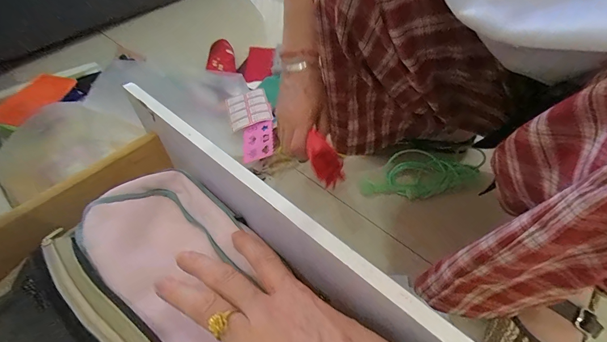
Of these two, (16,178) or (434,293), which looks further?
(16,178)

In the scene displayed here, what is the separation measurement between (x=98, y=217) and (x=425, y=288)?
324 millimetres

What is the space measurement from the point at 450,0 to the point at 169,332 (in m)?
0.293

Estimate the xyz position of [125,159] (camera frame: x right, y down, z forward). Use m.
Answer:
(-0.186, -0.012, 0.335)

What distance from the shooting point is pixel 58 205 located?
301 mm

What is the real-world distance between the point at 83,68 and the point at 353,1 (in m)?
0.708

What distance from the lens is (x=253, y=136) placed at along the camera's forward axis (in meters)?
0.615

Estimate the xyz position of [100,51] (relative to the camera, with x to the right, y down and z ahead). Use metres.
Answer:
(-0.618, -0.363, 0.971)

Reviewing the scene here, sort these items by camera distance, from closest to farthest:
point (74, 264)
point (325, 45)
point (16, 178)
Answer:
point (74, 264) → point (325, 45) → point (16, 178)

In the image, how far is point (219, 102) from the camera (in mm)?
742

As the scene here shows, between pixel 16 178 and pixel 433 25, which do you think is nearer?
pixel 433 25

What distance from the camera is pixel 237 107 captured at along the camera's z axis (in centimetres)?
68.2

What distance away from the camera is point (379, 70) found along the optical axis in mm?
367

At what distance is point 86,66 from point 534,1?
84.5 centimetres

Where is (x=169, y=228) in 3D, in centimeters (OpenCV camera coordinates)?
(-12.2, 5.3, 29.2)

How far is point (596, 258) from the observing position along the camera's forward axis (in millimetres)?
179

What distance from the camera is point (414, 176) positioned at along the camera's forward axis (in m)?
0.590

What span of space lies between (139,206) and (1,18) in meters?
0.654

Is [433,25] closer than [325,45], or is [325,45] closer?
[433,25]

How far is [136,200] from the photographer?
0.988 ft

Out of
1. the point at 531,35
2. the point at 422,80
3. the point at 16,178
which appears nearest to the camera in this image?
the point at 531,35

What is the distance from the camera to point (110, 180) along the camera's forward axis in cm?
32.9
